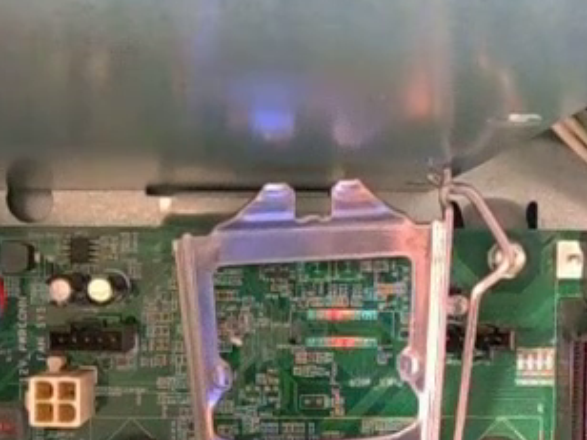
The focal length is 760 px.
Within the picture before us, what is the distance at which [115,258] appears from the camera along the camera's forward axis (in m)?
0.157

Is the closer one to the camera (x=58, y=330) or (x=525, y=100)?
(x=525, y=100)

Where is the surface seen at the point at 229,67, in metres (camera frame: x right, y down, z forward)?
(-0.006, -0.014, 0.071)

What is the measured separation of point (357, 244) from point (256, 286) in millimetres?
32

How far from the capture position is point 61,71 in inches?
2.82

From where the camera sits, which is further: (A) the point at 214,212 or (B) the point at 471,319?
(A) the point at 214,212

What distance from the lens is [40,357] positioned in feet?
0.510

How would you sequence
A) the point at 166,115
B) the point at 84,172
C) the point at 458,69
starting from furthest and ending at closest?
the point at 84,172 → the point at 166,115 → the point at 458,69

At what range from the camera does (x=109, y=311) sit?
15.6cm

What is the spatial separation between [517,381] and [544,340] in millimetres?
11

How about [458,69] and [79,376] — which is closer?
[458,69]

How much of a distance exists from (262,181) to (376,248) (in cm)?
3.2

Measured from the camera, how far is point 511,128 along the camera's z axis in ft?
0.321

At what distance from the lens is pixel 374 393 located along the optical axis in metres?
0.157

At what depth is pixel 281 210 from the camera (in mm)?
131

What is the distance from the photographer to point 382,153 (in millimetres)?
119

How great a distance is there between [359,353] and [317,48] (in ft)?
0.338

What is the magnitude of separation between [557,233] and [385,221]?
49 millimetres

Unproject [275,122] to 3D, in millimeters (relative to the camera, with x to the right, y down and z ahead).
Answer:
(-2, -12, 96)

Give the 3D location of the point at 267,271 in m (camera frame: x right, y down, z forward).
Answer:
(-0.005, 0.011, 0.158)

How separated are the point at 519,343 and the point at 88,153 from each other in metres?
0.096

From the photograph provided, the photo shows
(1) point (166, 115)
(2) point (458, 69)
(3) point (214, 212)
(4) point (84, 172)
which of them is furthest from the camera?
(3) point (214, 212)

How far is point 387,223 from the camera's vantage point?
5.21 inches
